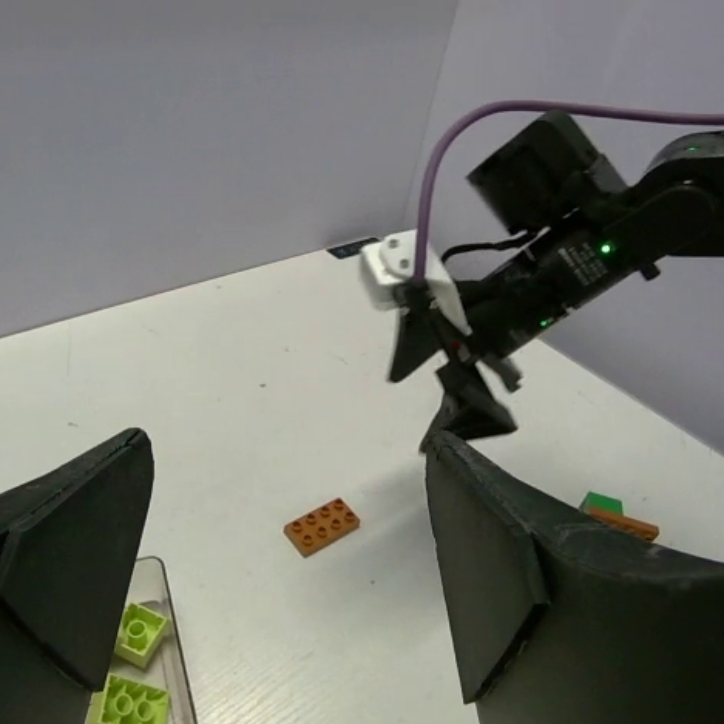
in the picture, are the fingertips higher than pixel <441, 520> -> Yes.
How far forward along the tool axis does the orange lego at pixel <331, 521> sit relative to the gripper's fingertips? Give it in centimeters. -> 16.3 centimeters.
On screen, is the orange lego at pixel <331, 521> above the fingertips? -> No.
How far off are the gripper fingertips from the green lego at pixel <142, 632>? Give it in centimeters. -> 35.7 centimeters.
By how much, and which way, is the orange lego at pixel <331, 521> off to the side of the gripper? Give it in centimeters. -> 2.5 centimeters to the right.
